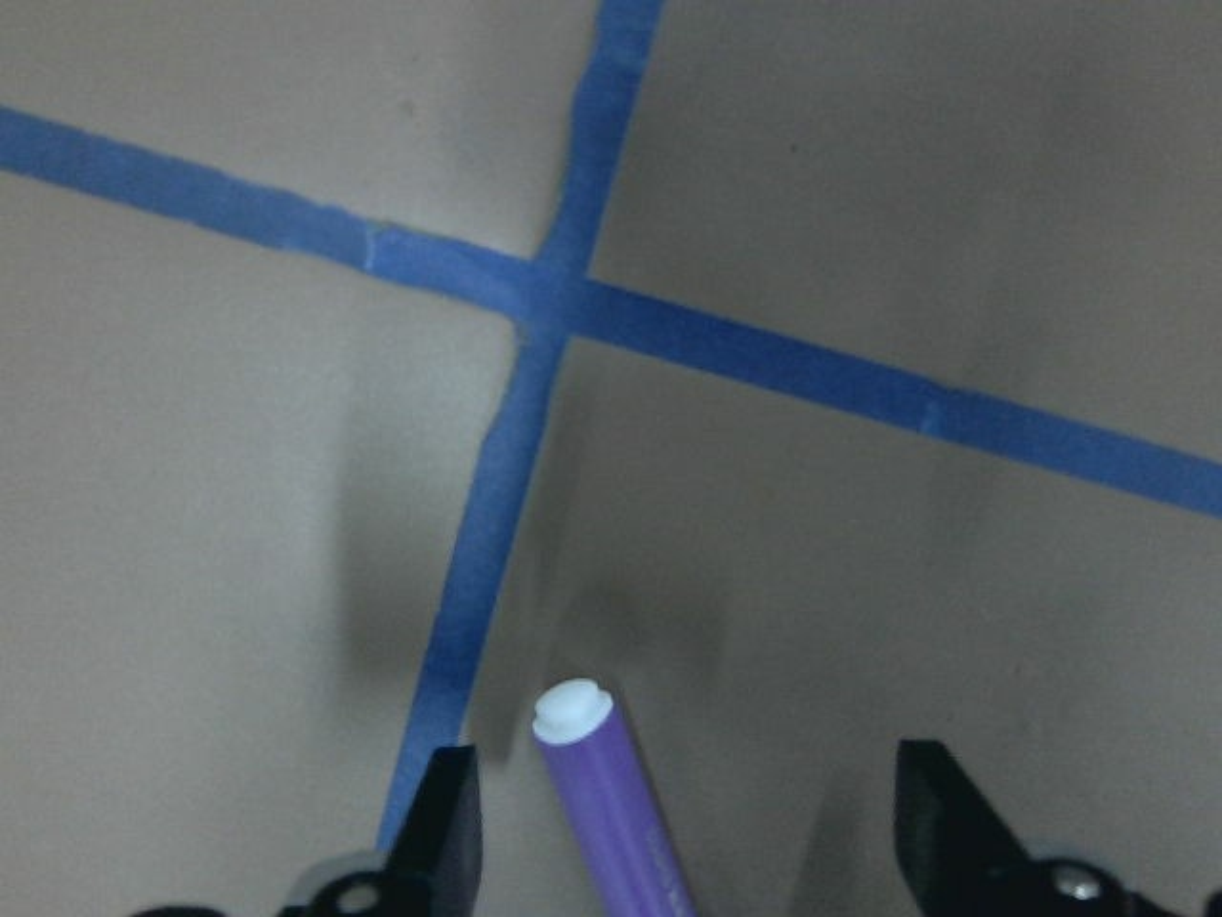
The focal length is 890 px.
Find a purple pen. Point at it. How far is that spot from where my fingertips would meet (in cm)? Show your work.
Where the fingertips would meet: at (684, 779), depth ≈ 16.0 cm
Purple pen: at (613, 810), depth ≈ 16.4 cm
Forward = object depth - fingertip depth = 16.4 - 16.0 = 0.4 cm
Right of the fingertips ≈ -1.3 cm
Down from the fingertips ≈ 0.7 cm
Total distance = √(forward² + right² + down²) = √(0.4² + (-1.3)² + 0.7²) = 1.5 cm
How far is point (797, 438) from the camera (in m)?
0.16
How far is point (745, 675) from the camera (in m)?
0.17
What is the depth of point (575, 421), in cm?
15.9
